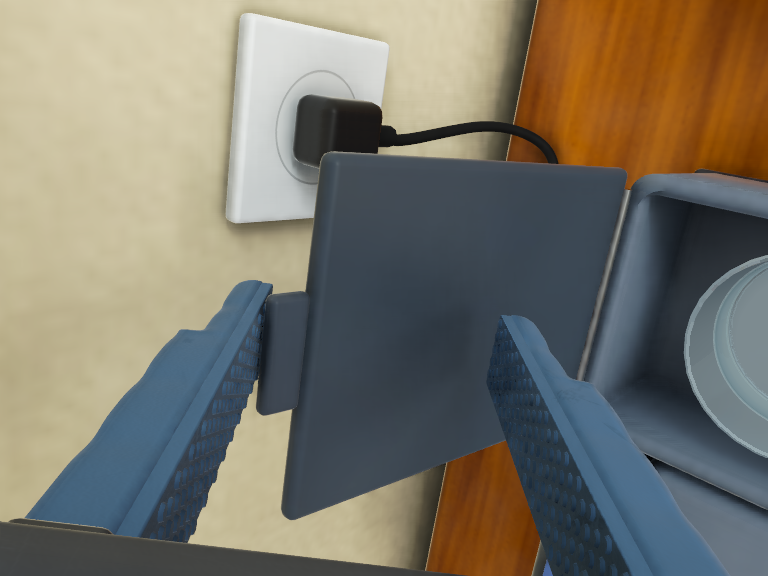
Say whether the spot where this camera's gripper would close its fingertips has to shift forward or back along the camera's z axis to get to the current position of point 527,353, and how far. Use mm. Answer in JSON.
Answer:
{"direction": "back", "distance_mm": 31}

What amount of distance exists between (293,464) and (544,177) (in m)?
0.127

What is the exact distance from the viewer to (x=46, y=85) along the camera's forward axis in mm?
216

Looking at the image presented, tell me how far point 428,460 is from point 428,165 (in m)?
0.109

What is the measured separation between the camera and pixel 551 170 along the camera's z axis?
0.232 m

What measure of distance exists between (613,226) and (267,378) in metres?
0.162

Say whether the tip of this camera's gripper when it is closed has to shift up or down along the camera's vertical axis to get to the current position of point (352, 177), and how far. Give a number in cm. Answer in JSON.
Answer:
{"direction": "up", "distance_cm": 4.4}

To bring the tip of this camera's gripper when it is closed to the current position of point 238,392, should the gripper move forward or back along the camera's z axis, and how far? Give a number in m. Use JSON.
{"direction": "back", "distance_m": 0.050}

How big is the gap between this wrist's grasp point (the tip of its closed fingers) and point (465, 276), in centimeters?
3.5

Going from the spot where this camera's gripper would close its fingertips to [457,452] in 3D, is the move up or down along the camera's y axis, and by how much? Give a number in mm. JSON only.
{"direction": "down", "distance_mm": 48}

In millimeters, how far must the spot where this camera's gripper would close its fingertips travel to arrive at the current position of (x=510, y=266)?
57

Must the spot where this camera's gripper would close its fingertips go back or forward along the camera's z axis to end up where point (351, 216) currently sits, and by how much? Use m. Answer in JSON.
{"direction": "back", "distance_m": 0.028}

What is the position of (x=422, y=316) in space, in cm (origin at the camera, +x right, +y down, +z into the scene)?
(1.2, 0.9, 21.2)

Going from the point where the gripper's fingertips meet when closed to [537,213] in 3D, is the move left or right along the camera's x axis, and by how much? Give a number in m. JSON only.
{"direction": "right", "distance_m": 0.055}

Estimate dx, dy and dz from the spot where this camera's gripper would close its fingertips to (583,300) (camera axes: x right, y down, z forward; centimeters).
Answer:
(8.3, -0.9, 6.7)

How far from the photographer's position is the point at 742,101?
31.8 cm

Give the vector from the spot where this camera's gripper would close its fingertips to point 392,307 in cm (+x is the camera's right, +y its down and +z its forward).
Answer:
(0.3, -0.9, -0.7)

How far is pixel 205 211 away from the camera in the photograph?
276mm

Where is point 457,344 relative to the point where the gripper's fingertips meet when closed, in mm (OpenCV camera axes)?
(26, 5, 20)

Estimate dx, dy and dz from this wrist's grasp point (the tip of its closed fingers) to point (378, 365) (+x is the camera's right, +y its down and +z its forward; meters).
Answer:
(-0.001, 0.010, -0.002)
